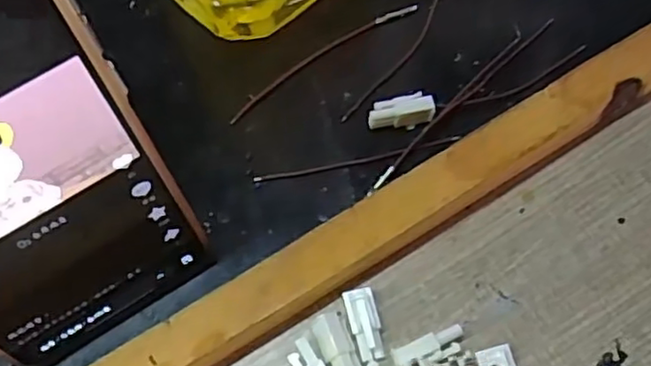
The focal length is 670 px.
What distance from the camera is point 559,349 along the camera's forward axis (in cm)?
23.0

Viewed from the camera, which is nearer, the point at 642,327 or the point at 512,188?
the point at 642,327

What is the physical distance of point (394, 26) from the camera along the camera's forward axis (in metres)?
0.298

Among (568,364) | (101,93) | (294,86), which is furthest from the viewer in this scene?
(294,86)

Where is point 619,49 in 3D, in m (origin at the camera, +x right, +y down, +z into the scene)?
(0.111, -0.050, 0.261)

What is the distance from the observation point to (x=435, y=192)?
23.7 cm

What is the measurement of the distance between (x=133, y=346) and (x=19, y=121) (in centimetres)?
8.7

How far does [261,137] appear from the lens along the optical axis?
0.276 m

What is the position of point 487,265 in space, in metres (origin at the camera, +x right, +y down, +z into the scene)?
(0.059, 0.030, 0.246)

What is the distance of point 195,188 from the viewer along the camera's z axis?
270 mm

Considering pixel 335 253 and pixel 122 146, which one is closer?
pixel 122 146

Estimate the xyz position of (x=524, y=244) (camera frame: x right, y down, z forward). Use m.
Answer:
(0.074, 0.023, 0.249)

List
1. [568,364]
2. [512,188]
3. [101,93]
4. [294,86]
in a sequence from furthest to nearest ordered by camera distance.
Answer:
[294,86] → [512,188] → [568,364] → [101,93]

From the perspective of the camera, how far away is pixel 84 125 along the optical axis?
0.581ft

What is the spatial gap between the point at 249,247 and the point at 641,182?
0.151m

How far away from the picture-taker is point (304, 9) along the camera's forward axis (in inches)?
11.92

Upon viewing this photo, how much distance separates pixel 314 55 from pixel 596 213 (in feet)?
0.429

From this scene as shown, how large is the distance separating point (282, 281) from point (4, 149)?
9.7 centimetres

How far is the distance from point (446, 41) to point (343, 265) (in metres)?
0.119

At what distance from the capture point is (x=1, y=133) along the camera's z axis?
0.165 m

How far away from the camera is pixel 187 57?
0.296m

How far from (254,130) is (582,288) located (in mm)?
140

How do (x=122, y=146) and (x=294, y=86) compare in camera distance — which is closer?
(x=122, y=146)
